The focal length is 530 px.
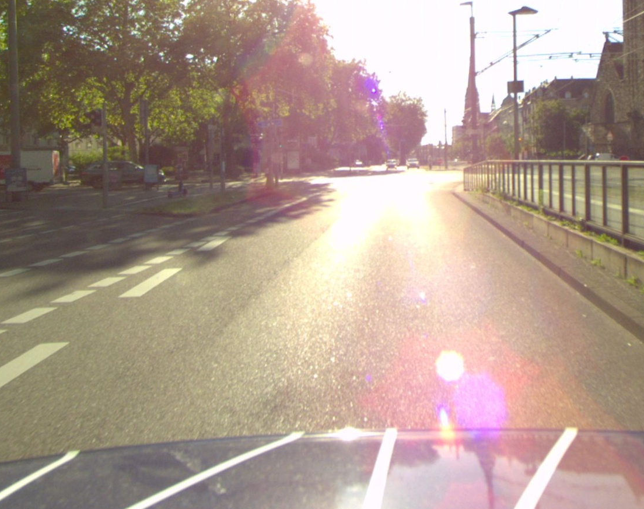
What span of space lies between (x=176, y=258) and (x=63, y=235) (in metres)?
5.10

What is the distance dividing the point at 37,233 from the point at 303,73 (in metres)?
28.4

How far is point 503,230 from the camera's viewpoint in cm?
992

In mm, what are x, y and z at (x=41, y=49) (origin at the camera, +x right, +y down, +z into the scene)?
(-17508, -13096, 34598)

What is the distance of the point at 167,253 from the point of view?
1017 cm

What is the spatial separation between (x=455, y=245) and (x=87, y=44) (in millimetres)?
39087

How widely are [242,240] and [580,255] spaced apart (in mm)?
6715

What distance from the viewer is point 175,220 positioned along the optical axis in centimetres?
1521

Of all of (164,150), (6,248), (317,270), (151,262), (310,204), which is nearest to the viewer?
(317,270)

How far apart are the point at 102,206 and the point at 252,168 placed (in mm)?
41053

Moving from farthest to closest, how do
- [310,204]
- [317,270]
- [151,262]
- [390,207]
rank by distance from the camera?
1. [310,204]
2. [390,207]
3. [151,262]
4. [317,270]

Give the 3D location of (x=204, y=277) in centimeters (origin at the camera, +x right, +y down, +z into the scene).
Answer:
(-162, 28, 810)

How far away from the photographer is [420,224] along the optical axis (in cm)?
1212

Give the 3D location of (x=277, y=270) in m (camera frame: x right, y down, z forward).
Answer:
(-0.60, 0.20, 8.30)

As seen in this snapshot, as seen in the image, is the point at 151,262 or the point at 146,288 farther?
the point at 151,262

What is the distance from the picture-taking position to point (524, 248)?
26.6 ft

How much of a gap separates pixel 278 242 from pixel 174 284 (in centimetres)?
328

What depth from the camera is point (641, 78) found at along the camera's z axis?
6830cm

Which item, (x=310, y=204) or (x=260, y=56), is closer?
(x=310, y=204)

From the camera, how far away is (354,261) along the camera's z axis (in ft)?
27.9

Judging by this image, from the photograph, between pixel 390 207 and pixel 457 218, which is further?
pixel 390 207

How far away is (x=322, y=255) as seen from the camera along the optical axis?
9.12 metres

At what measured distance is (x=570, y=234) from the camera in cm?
728
